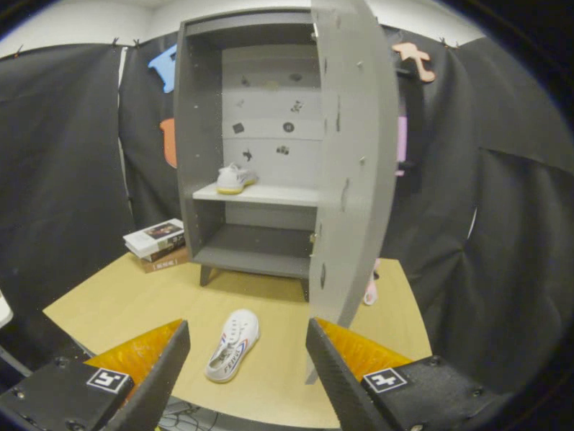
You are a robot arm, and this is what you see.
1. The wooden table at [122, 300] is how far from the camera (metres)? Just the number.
0.527
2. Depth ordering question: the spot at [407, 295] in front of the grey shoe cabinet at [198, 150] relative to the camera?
No.
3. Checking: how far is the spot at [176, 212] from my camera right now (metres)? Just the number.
1.080
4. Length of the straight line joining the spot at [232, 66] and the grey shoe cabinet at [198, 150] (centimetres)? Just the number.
42.2
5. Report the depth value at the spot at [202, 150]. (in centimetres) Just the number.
63.3
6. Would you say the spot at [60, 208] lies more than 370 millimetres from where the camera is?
Yes.
